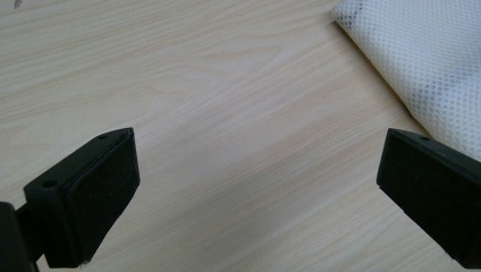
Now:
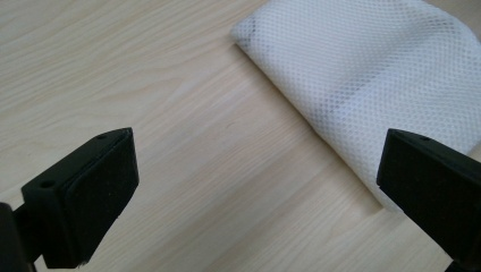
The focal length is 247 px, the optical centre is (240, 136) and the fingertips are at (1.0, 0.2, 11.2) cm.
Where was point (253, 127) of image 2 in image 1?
[348, 101]
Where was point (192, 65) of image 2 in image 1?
[292, 35]
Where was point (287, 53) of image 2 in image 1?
[393, 34]
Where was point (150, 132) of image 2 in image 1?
[249, 92]
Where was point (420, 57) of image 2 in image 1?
out of view
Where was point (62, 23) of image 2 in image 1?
out of view
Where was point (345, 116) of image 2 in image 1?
[447, 103]
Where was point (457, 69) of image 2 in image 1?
out of view
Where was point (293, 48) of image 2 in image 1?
[399, 29]
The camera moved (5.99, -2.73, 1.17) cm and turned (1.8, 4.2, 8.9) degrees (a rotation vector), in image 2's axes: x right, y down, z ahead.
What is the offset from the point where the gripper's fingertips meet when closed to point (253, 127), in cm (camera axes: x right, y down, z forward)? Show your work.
Same point in image 1: (348, 101)
Lens distortion: small
Without the rotation = (348, 101) rotated by (-1.8, -4.2, -8.9) degrees = (321, 95)
Disparity in x = 321 - 253 = 68 px
Pixels from centre = 321 - 240 = 81 px
Depth = (focal length × move right - pixels from centre × move ahead) / disparity = (247 × 5.99 - 81 × 1.17) / 68 = (1479.53 - 94.77) / 68 = 1384.76 / 68 = 20.4 cm
Right of the camera = (x - centre x) × depth / focal length = (253 - 240) × 20.4 / 247 = 1.1 cm
Down from the camera = (y - centre y) × depth / focal length = (127 - 136) × 20.4 / 247 = -0.7 cm
From the fingertips = (right, down, depth) - fingertips = (1.1, -0.7, 20.4) - (1.0, 0.2, 11.2) = (0.1, -0.9, 9.2) cm
Would closing now pinch that exact spot? no
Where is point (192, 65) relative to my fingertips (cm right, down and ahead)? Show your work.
Same point in image 1: (292, 35)
Lens distortion: small
Without the rotation = (292, 35) rotated by (-1.8, -4.2, -8.9) degrees = (258, 40)
Disparity in x = 258 - 192 = 66 px
Pixels from centre = 258 - 240 = 18 px
Depth = (focal length × move right - pixels from centre × move ahead) / disparity = (247 × 5.99 - 18 × 1.17) / 66 = (1479.53 - 21.06) / 66 = 1458.47 / 66 = 22.1 cm
Right of the camera = (x - centre x) × depth / focal length = (192 - 240) × 22.1 / 247 = -4.3 cm
Down from the camera = (y - centre y) × depth / focal length = (65 - 136) × 22.1 / 247 = -6.4 cm
From the fingertips = (right, down, depth) - fingertips = (-4.3, -6.4, 22.1) - (1.0, 0.2, 11.2) = (-5.3, -6.6, 10.9) cm
Would closing now pinch that exact spot? no
